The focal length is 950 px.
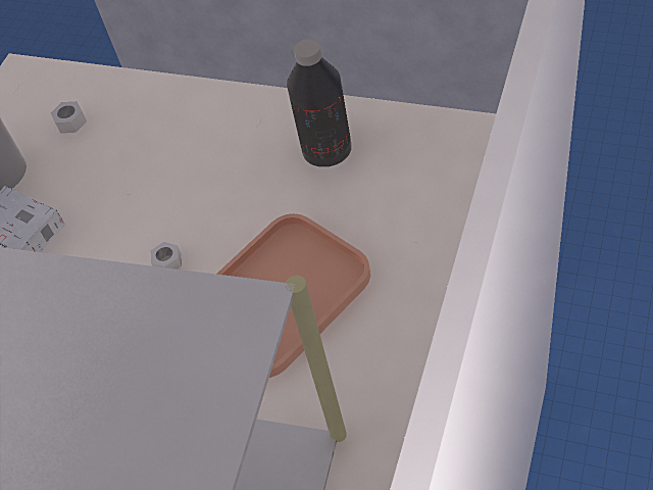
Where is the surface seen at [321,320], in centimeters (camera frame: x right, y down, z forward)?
(-0.5, 8.1, 101.8)

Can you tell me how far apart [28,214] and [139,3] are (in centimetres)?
56.2

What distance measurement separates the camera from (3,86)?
53.00 inches

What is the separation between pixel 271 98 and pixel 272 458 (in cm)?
51.6

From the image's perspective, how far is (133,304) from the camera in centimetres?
74.8

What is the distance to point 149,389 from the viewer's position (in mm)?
699

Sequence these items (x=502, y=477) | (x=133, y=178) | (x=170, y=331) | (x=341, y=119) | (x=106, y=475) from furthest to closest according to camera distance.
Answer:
(x=133, y=178) > (x=341, y=119) > (x=502, y=477) > (x=170, y=331) > (x=106, y=475)

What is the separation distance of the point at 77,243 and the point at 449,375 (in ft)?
2.365

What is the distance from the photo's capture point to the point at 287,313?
2.381ft

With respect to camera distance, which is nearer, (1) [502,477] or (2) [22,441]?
(2) [22,441]

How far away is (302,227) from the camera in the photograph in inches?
43.86

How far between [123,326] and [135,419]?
83 mm

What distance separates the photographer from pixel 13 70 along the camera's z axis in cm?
136.3

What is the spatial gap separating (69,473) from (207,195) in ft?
1.802

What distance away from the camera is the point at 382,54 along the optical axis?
1.498 metres

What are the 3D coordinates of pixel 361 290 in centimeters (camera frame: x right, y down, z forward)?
(3.9, 5.0, 105.0)

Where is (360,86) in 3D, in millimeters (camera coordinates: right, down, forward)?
(57, -264, 1570)

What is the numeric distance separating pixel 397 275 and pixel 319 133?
198 mm

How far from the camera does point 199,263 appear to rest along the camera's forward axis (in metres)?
1.106

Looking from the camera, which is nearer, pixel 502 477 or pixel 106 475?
pixel 106 475

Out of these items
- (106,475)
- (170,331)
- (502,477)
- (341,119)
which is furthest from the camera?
(341,119)

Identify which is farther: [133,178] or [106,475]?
[133,178]

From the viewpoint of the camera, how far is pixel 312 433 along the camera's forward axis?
950 millimetres
